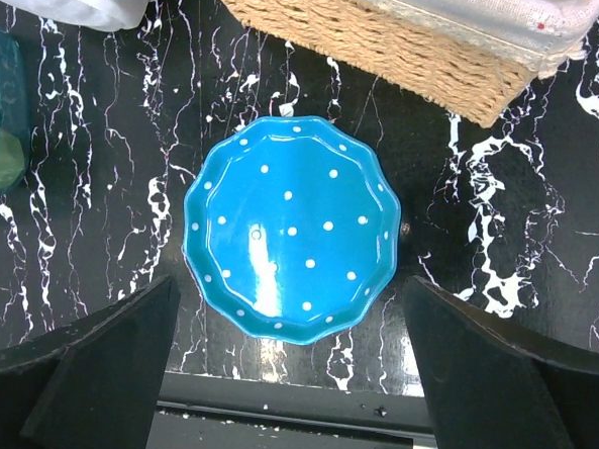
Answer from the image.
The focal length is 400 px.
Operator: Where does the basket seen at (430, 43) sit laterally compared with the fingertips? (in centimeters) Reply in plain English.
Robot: Laterally, the basket seen at (430, 43) lies away from the gripper tips by 8 centimeters right.
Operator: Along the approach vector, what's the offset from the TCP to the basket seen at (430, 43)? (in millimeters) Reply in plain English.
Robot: Measured along the approach axis, the fingertips are short of the basket seen at (430, 43) by 149 millimeters.
